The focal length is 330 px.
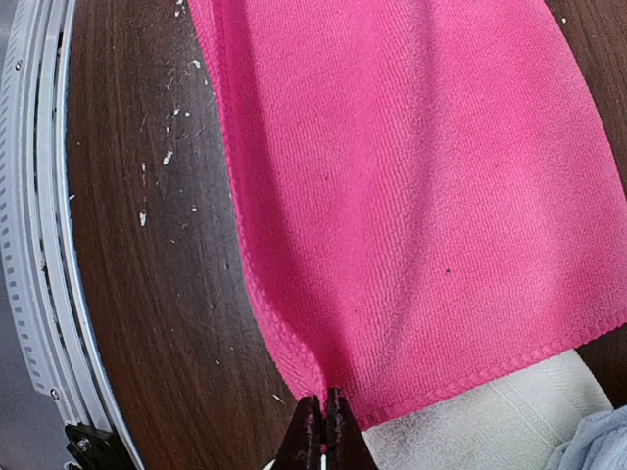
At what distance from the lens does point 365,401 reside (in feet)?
0.357

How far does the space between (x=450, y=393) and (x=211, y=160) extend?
13.4cm

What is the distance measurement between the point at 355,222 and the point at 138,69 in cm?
14.2

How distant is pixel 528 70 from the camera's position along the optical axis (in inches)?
3.73

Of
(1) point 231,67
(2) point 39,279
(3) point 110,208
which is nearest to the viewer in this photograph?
(1) point 231,67

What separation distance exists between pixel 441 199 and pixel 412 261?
0.93 inches

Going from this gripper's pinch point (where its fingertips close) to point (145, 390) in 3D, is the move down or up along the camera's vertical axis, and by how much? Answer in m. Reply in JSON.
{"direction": "down", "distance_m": 0.035}

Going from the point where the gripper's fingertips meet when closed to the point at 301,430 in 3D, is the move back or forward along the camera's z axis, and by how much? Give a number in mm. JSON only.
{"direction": "back", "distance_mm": 21}

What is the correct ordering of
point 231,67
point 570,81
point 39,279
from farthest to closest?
point 39,279
point 231,67
point 570,81

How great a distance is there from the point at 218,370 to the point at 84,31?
236mm

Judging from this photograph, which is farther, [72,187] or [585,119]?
[72,187]

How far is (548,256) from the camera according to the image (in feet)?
0.331

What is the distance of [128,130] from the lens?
0.149 m

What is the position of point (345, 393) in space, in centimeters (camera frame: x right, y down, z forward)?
(1.0, 5.7, 10.8)

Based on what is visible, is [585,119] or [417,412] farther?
[417,412]

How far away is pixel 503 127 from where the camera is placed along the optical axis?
10.1 centimetres

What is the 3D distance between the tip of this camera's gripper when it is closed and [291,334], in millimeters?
30

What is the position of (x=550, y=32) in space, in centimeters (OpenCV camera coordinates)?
(8.9, -7.7, 9.0)

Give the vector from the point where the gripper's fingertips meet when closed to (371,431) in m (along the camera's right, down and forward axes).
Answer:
(0.020, 0.025, 0.025)

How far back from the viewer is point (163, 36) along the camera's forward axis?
0.465 ft

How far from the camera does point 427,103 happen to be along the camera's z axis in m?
0.106

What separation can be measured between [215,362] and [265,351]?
2.9cm

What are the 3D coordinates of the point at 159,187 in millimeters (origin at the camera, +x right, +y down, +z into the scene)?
(-75, -22, 144)

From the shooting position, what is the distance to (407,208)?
4.27 inches

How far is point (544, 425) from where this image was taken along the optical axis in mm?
98

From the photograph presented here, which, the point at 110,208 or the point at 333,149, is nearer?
the point at 333,149

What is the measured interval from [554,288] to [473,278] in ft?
0.111
